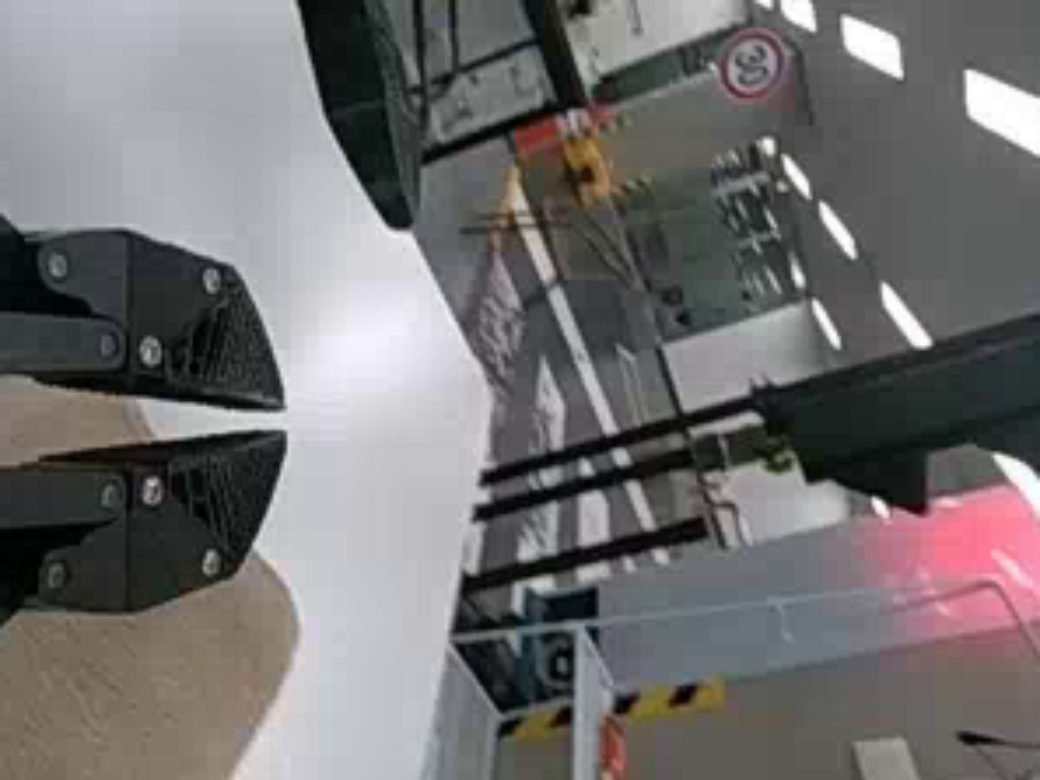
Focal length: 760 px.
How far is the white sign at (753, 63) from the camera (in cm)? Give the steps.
Actual size ~ 56.1 cm
Opposite edges: (731, 41), (776, 86)
Size in pixels = sqrt((776 - 731)**2 + (86 - 41)**2) = 64 px
Distance = focal length * actual size / size in pixels = 760 * 56.1 / 64 = 666.2 cm
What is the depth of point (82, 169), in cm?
35.2
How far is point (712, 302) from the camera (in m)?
8.712
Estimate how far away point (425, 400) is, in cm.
65.6
